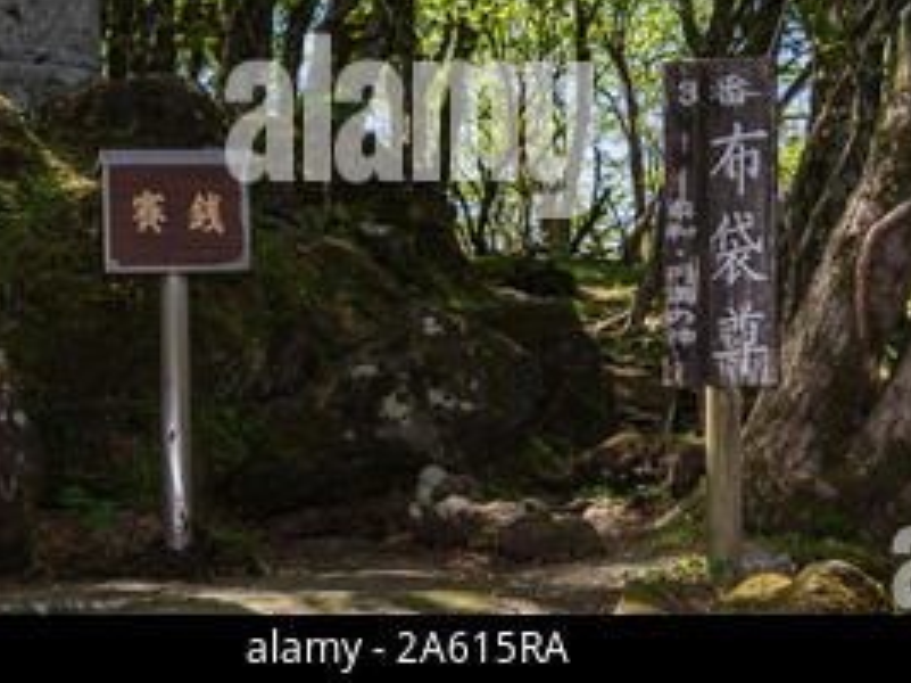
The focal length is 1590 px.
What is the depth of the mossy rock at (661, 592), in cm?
661.9
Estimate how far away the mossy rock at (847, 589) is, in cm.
609.4
